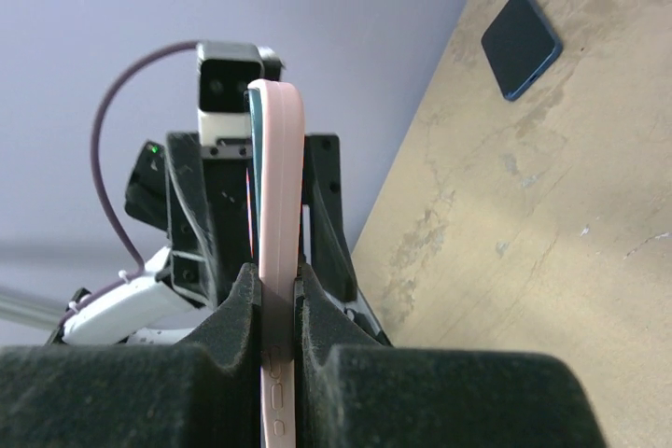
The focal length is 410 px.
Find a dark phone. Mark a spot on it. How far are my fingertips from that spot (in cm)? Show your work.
Where the fingertips would meet: pixel (279, 272), depth ≈ 15.0 cm
Dark phone: pixel (521, 45), depth ≈ 45.1 cm
Ahead = object depth - fingertip depth = 45.1 - 15.0 = 30.1 cm
Right of the fingertips ≈ 26.9 cm
Down from the fingertips ≈ -22.4 cm
Distance = √(ahead² + right² + down²) = √(30.1² + 26.9² + (-22.4)²) = 46.2 cm
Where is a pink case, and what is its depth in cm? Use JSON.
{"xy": [279, 187], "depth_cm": 11.4}
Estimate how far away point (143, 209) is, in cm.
35.2
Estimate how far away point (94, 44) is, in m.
0.625
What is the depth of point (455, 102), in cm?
56.2
